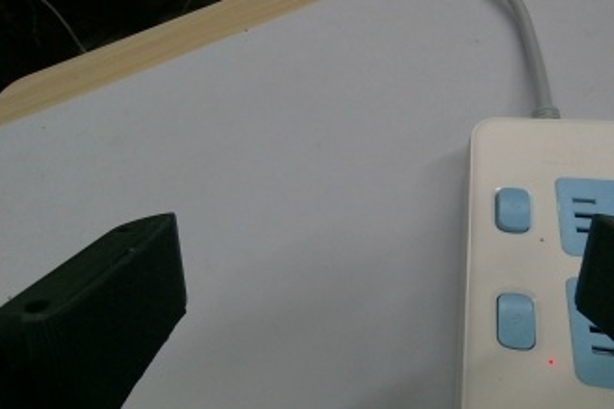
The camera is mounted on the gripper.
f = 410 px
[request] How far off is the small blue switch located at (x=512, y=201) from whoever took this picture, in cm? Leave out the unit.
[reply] 14.8
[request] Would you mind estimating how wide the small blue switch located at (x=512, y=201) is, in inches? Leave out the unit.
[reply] 0.5
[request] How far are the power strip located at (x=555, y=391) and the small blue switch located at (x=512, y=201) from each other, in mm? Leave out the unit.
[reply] 65
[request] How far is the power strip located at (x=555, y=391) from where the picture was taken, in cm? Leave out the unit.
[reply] 11.5
